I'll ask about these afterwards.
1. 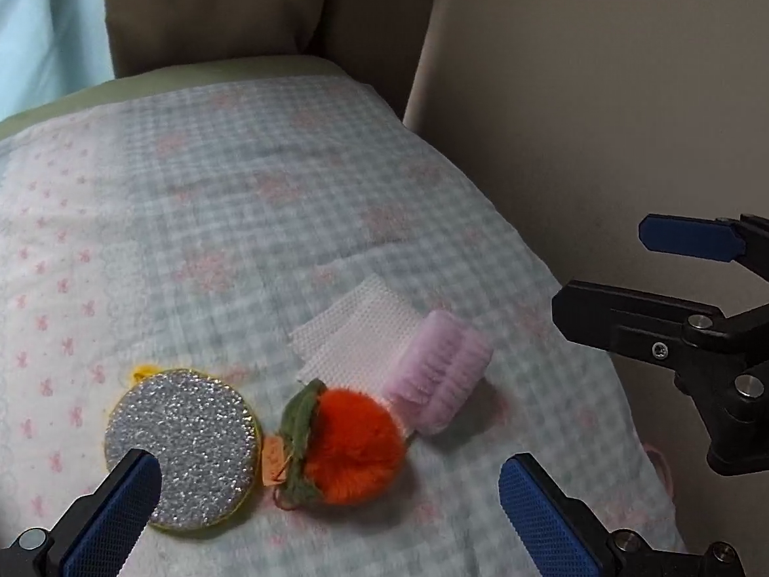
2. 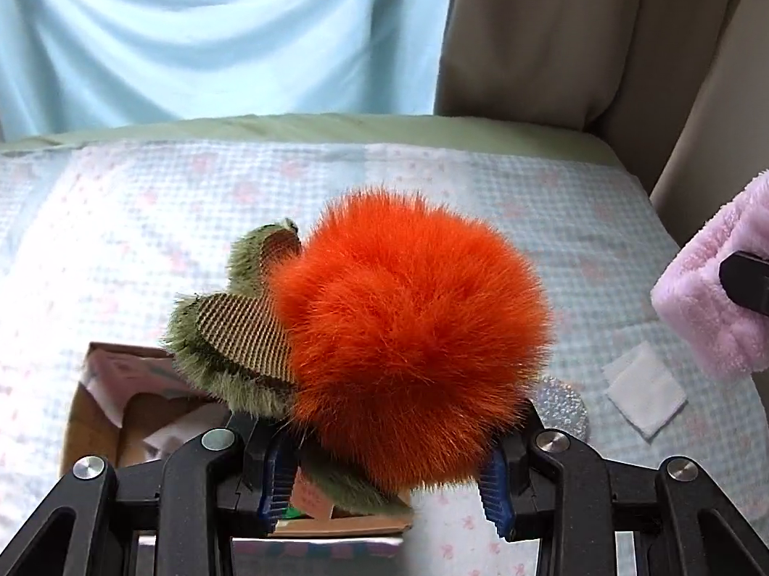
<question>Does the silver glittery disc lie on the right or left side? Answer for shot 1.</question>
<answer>Left</answer>
